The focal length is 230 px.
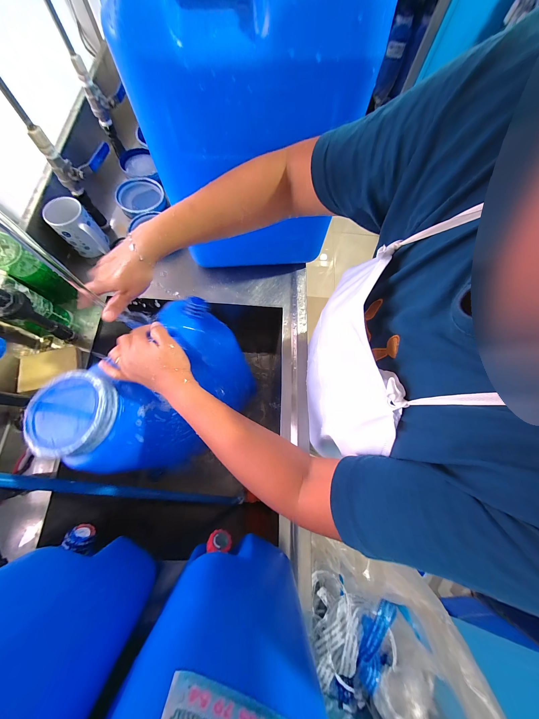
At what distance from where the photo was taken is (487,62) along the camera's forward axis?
145mm

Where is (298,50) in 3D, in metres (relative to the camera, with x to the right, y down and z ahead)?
(0.031, -0.338, 0.249)

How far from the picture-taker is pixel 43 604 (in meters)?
0.238

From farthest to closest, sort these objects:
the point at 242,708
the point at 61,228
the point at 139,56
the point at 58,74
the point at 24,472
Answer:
the point at 58,74
the point at 61,228
the point at 24,472
the point at 139,56
the point at 242,708

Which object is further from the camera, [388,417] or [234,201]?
[234,201]

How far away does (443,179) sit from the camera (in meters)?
0.178

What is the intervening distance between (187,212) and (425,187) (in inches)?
10.24

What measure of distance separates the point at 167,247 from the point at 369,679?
2.837 feet

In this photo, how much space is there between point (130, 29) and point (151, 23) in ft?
0.071

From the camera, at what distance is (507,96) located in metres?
0.142

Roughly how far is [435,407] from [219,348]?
1.079 ft

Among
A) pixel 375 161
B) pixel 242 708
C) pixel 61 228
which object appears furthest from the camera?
pixel 61 228

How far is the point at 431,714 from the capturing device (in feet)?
1.386

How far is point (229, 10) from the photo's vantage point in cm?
25.8

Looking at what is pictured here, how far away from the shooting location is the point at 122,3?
0.725 feet

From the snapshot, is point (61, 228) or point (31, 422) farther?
point (61, 228)

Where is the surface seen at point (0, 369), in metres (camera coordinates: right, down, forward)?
(-0.540, 0.019, 0.457)

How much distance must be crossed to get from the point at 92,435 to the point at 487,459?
417 mm

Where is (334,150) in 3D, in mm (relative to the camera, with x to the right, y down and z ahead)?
(69, -221, 241)

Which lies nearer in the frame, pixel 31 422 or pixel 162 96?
pixel 162 96

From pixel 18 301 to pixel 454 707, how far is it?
107.0 cm

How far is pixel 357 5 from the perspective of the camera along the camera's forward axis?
0.234m

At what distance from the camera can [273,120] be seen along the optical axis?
11.86 inches
